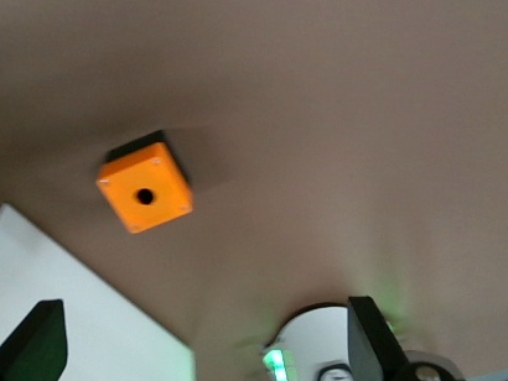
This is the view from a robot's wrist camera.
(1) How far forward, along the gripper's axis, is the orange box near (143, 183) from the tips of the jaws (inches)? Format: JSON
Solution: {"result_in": 13.2}
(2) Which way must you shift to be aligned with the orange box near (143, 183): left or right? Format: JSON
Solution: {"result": "left"}
